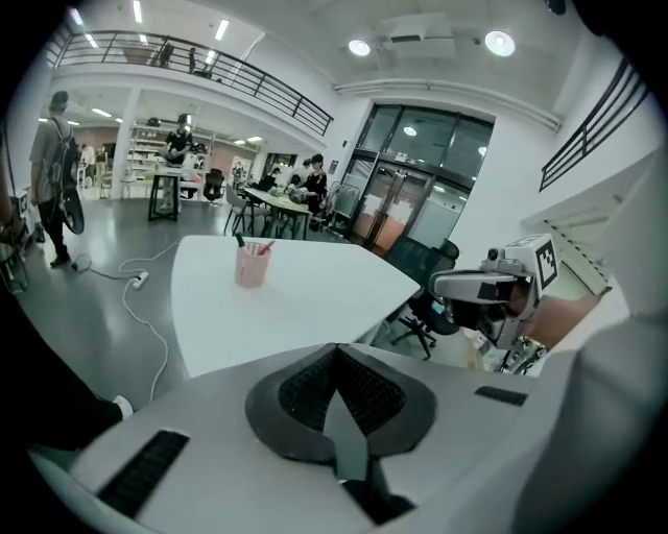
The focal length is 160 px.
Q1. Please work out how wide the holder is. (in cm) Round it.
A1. approximately 8 centimeters

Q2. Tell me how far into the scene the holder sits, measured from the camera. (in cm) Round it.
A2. approximately 37 centimeters

